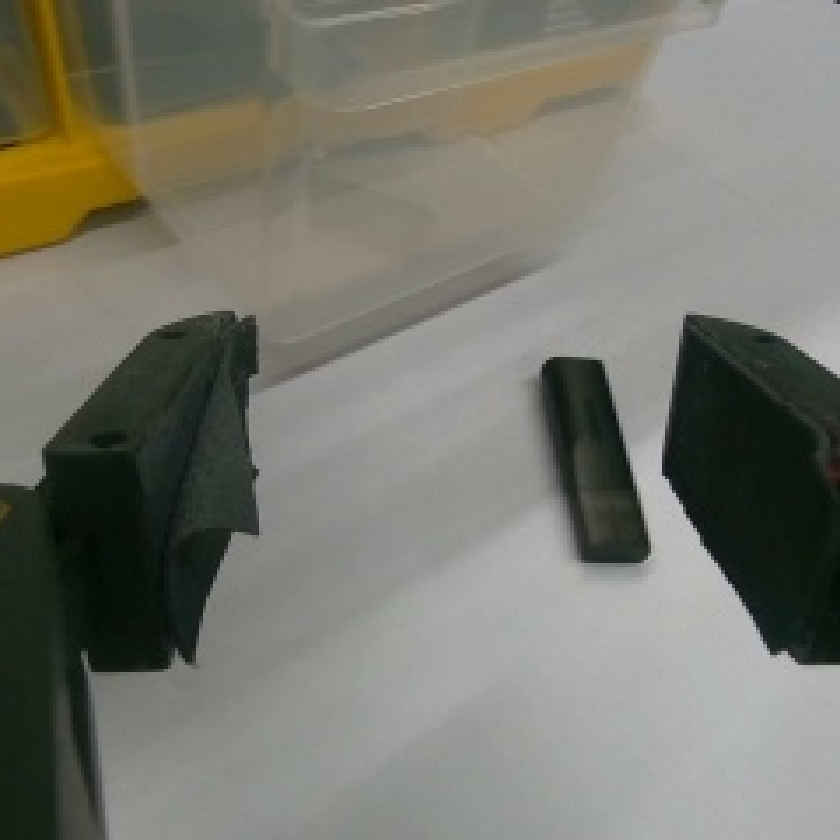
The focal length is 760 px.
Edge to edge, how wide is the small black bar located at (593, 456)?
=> 18 mm
